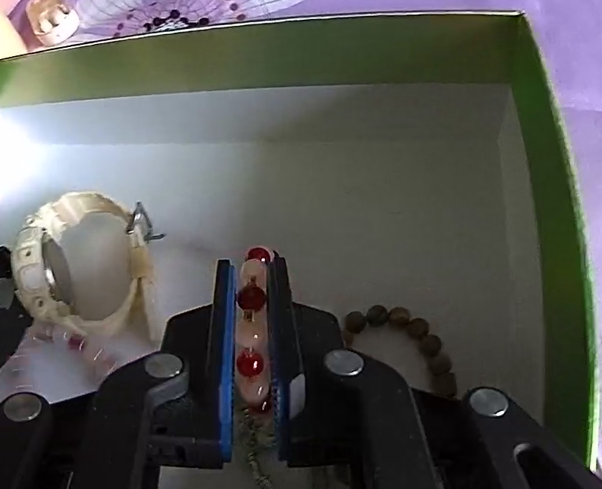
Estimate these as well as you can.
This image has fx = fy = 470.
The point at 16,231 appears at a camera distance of 22.3cm.
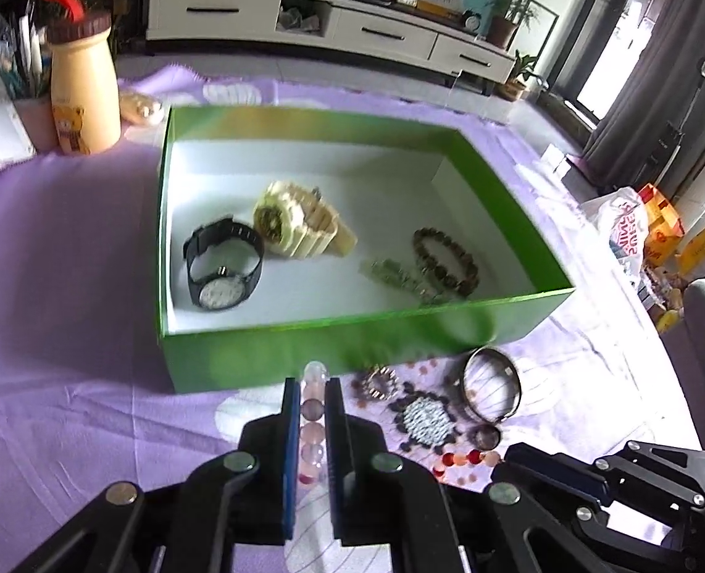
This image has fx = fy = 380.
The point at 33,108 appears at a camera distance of 23.6cm.
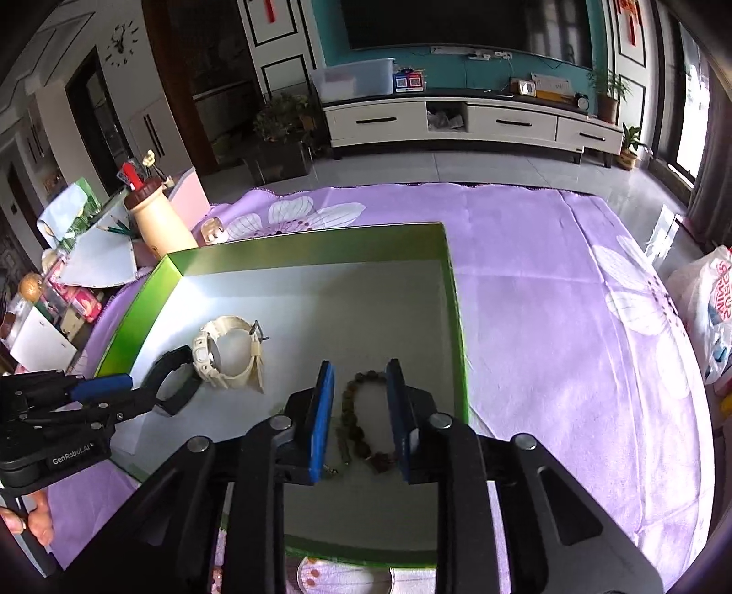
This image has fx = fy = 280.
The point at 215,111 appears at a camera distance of 223.5cm.
